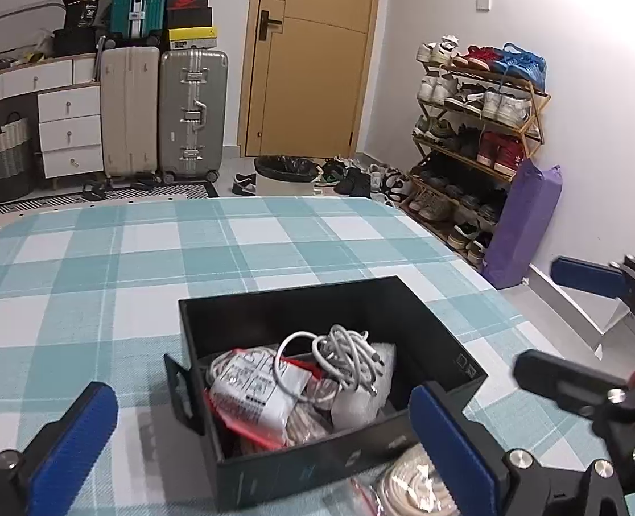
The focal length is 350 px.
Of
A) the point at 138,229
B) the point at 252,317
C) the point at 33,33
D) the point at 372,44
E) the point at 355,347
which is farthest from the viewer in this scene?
the point at 372,44

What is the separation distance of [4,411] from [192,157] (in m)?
1.732

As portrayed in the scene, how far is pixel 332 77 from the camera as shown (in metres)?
2.275

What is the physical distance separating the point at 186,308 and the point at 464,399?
0.193 metres

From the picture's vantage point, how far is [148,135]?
1.563m

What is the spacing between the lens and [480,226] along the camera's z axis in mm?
1532

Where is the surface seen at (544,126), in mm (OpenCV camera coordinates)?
(1058, -605, 1268)

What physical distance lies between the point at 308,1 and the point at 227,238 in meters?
2.244

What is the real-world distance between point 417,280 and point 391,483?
0.949ft

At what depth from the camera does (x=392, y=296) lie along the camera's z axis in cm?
28.5

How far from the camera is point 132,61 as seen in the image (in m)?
1.323

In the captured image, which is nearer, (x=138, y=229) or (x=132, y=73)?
(x=138, y=229)

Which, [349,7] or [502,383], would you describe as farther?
[349,7]

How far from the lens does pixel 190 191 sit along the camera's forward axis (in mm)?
1657

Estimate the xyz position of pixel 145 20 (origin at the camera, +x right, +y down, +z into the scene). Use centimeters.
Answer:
(-77.7, -119.8, 127.4)

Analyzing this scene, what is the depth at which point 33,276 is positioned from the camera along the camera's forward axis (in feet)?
0.967

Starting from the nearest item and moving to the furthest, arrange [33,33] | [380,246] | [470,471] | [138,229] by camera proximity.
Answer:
[470,471]
[138,229]
[380,246]
[33,33]

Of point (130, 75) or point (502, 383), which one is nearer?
point (502, 383)

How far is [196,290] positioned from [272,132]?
86.77 inches

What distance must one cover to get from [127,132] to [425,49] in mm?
1587

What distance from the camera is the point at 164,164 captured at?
5.507 feet

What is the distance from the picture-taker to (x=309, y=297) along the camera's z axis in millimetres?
255

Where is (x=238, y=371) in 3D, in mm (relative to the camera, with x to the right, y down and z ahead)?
(-46, 68, 198)
